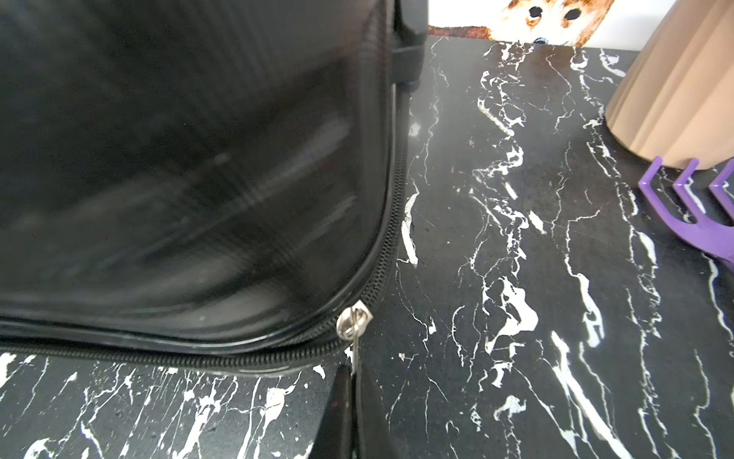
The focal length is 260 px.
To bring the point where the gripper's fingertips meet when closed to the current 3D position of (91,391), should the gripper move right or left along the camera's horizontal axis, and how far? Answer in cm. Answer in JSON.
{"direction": "left", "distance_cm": 19.0}

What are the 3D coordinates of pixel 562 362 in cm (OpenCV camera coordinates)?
(14.3, 8.5, 17.9)

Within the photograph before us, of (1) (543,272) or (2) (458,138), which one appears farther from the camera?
(2) (458,138)

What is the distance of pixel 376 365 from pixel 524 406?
9.9cm

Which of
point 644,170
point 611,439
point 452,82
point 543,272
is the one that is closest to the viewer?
point 611,439

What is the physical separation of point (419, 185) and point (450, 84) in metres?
0.16

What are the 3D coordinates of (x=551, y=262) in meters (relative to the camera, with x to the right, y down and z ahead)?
(0.160, 0.024, 0.212)

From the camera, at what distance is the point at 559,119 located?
288 mm

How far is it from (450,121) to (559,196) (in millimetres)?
131

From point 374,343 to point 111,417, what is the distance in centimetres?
18.6

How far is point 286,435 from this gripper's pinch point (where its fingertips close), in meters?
0.11

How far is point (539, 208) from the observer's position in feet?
0.78

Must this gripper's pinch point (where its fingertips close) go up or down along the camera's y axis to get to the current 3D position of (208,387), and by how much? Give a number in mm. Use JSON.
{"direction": "down", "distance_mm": 52}

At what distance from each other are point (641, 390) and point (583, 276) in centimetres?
7.4

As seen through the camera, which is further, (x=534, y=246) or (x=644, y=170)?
(x=644, y=170)

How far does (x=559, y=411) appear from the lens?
0.17 m

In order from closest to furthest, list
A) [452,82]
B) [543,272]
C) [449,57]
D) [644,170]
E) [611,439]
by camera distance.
1. [611,439]
2. [543,272]
3. [644,170]
4. [452,82]
5. [449,57]

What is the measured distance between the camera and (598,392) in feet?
0.56

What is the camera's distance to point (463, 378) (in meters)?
0.18

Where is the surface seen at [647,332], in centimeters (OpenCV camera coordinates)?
(21.0, 6.8, 18.6)

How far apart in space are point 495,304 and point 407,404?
95 mm

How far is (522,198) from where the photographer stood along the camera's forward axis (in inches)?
9.52

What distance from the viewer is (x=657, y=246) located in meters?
0.21

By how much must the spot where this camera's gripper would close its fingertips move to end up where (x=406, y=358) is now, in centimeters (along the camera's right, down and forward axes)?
(3.4, 3.4, 8.9)

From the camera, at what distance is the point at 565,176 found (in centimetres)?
25.1

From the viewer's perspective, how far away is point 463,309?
0.20m

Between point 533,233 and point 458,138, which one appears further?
point 458,138
